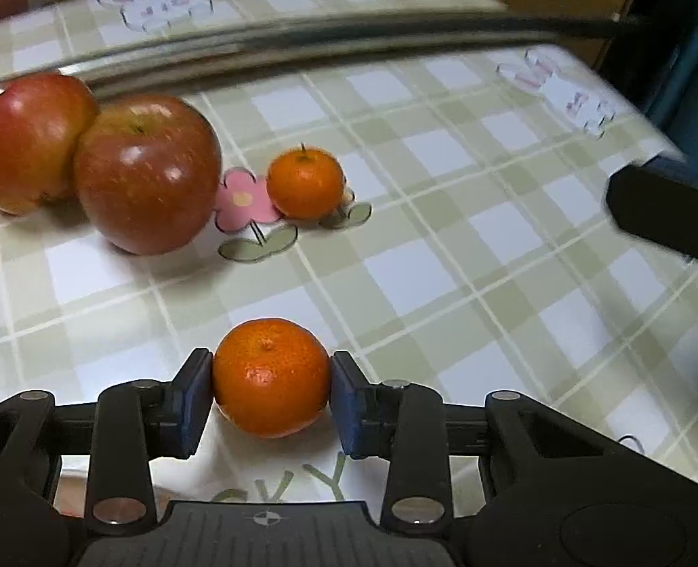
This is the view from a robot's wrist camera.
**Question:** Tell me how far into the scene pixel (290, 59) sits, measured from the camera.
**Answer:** 30.4 centimeters

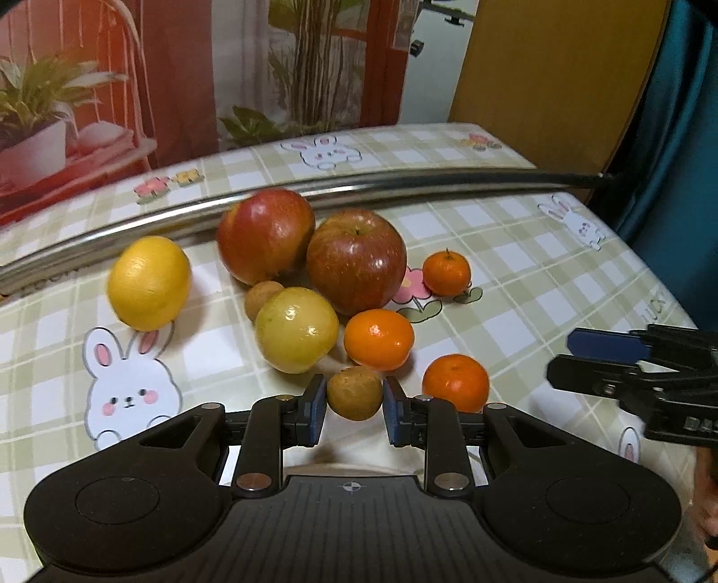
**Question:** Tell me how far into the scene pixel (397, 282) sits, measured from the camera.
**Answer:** 20.4 centimeters

